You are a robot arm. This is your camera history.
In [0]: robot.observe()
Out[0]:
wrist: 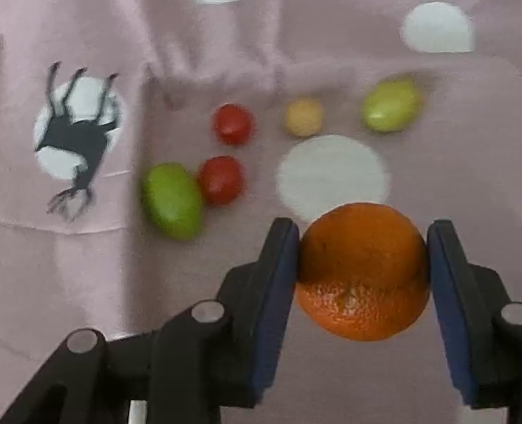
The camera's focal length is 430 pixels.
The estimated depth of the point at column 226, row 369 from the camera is 0.080 metres.
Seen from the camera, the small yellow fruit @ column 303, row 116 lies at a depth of 0.275 metres.
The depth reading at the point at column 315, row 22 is 0.297 metres.
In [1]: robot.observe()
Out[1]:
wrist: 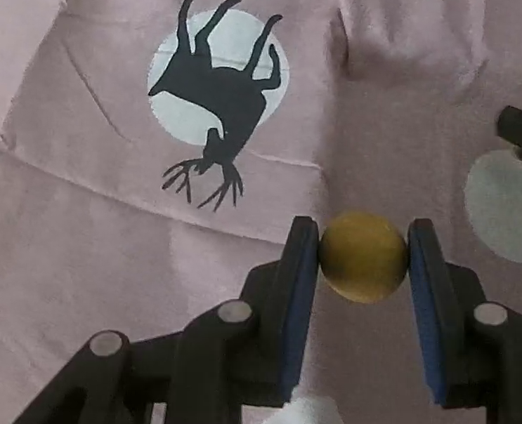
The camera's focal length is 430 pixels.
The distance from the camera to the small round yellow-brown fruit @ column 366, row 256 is 0.116 metres.
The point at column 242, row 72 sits 0.204 metres from the camera.
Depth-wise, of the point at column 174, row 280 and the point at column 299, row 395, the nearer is the point at column 299, row 395.
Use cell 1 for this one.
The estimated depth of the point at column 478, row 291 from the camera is 0.086 metres.
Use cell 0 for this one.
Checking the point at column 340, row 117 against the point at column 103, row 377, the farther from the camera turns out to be the point at column 340, row 117.
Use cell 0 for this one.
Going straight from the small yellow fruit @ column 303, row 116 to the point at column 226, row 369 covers 0.219 metres.
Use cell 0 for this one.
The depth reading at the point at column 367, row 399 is 0.202 metres.
